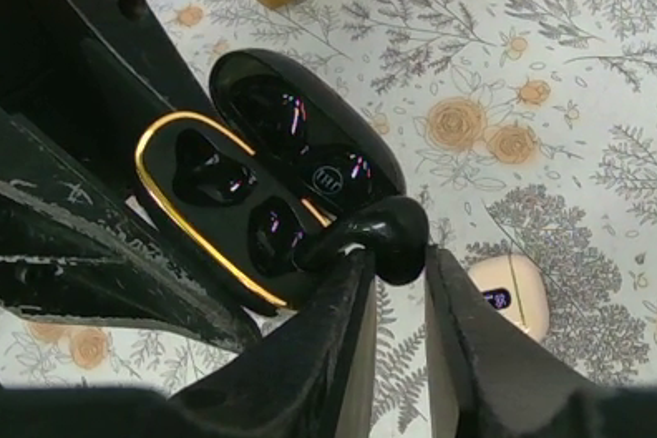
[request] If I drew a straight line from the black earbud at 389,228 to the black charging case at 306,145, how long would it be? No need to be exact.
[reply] 1 inch
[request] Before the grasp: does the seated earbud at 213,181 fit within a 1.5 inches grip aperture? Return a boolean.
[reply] True
